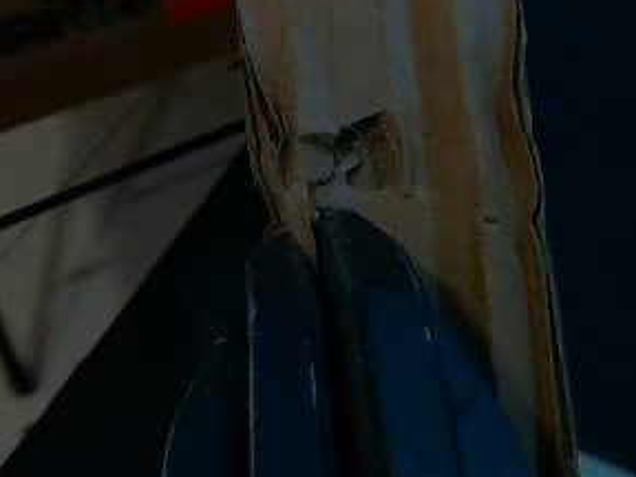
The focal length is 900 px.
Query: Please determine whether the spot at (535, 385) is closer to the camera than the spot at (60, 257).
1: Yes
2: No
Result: 1
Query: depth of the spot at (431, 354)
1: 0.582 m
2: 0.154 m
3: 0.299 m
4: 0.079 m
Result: 4
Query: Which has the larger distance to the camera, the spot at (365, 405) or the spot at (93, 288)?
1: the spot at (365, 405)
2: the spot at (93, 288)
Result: 2
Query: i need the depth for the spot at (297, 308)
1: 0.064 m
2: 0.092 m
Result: 2
